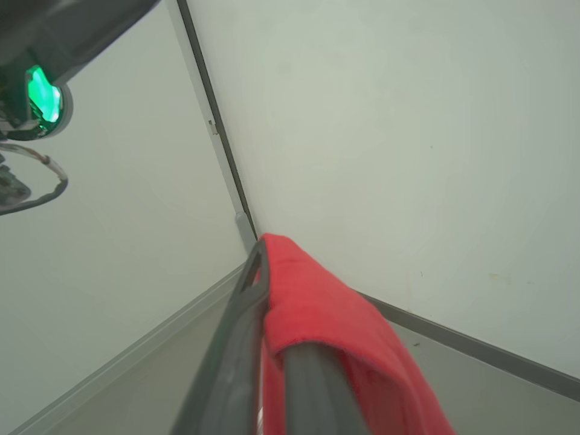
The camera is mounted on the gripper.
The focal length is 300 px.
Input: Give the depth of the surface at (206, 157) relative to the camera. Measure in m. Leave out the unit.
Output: 0.769
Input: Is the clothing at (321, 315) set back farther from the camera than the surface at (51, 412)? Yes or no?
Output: no
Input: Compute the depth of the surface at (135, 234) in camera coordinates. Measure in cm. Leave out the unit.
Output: 66.7
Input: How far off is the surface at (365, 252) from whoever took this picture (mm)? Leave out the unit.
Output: 681
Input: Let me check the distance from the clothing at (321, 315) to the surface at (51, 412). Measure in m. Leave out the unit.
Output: 0.836
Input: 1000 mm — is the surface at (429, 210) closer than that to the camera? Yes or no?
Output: yes
